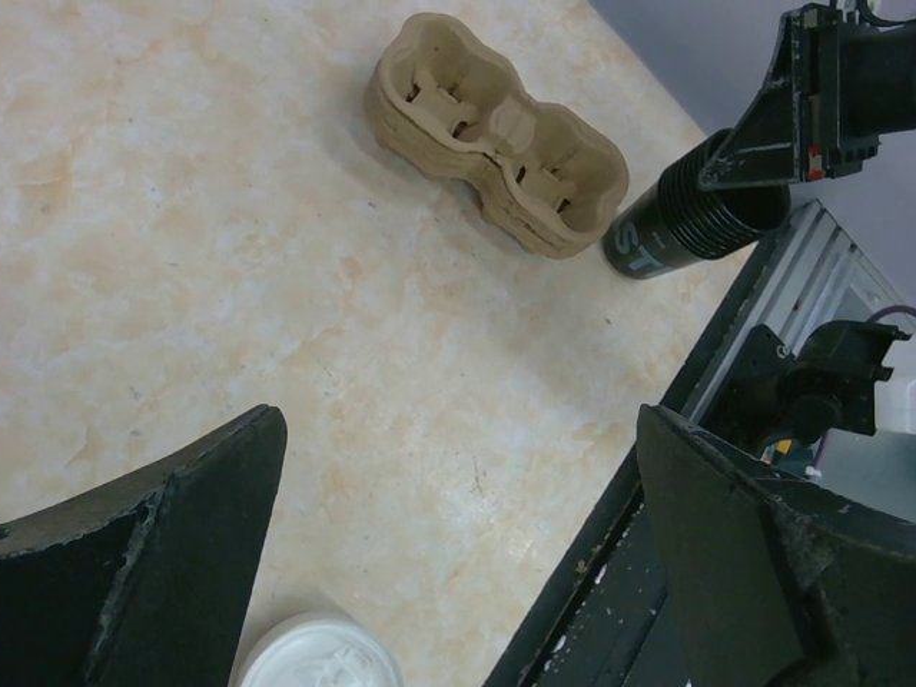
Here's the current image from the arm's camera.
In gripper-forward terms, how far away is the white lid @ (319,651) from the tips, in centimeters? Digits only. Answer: 1.1
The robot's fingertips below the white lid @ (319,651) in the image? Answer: no
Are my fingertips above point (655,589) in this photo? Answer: yes
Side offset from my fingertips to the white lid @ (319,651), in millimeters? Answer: left: 79
